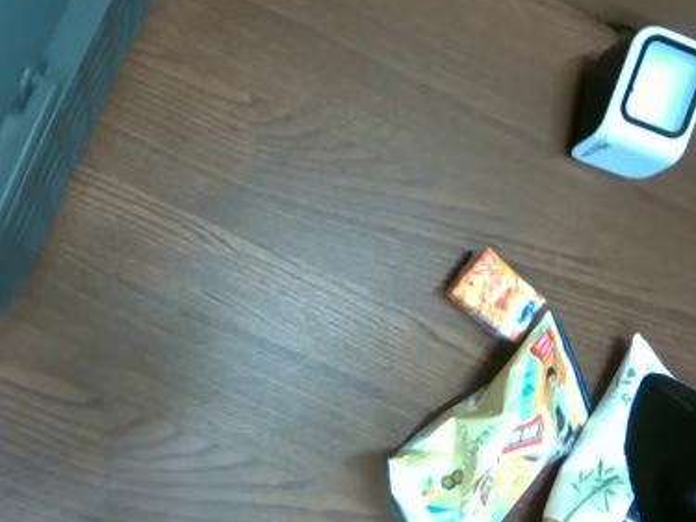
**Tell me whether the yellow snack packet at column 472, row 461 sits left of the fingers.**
no

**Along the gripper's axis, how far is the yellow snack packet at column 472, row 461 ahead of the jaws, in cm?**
26.4

